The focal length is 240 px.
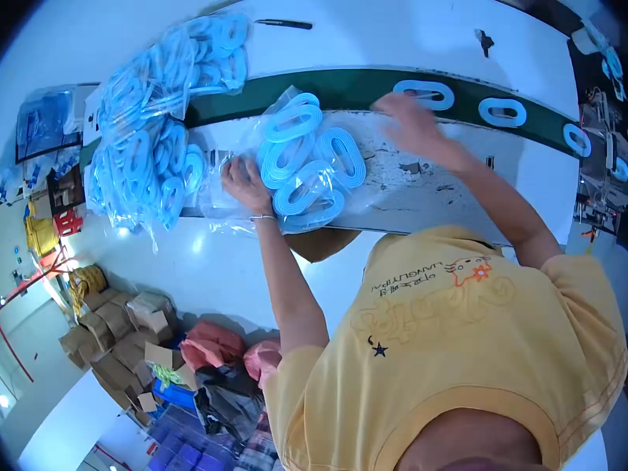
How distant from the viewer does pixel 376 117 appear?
413mm

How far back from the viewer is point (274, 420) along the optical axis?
22.8 centimetres

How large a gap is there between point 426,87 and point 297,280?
0.44 meters

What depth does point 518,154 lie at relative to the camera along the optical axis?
1.079 feet

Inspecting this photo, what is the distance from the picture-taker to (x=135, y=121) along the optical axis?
1.355 feet

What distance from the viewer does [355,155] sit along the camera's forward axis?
43.3 centimetres

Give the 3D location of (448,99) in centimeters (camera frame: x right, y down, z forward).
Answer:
(25.5, -26.9, 36.2)

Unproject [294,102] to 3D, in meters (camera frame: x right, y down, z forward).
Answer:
(-0.039, -0.258, 0.419)

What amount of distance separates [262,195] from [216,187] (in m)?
0.16

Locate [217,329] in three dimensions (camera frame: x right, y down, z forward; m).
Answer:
(-0.872, 0.827, 1.939)

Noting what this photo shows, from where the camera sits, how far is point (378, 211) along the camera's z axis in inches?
18.32

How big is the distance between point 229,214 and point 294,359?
0.35 meters

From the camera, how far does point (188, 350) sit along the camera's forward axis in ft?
5.55

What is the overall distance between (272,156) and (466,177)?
0.35 meters

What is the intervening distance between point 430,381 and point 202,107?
705mm

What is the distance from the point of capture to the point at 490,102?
1.111 feet

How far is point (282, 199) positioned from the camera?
0.47 meters
